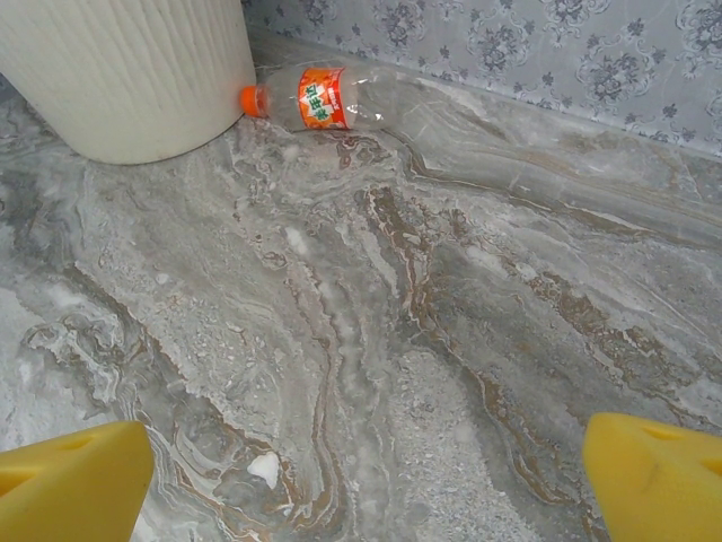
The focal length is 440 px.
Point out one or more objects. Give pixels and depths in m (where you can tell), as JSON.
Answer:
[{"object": "upright ribbed cream bin", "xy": [125, 69], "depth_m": 0.356}, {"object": "clear plastic bottle", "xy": [339, 99]}]

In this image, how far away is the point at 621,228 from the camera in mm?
358

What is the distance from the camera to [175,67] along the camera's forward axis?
0.38m

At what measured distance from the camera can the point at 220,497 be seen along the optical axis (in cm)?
26.7

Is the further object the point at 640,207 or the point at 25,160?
the point at 25,160

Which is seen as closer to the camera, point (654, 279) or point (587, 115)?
point (654, 279)

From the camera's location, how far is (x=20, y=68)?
35.5 cm

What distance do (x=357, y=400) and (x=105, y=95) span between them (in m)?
0.33

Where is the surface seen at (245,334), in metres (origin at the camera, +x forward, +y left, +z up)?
(0.328, 0.087, -0.047)

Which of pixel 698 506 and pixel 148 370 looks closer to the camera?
pixel 698 506

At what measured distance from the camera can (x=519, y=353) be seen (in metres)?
0.30

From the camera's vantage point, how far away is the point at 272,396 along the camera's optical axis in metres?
0.30

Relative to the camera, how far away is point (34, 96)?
0.38 meters

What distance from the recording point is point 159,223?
0.40 meters

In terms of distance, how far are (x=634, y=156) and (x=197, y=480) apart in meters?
0.44

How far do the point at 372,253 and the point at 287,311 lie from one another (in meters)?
0.08

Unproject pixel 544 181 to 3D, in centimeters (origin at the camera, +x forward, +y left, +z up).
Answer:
(39.2, -16.2, 8.1)

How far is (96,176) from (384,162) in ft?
0.94
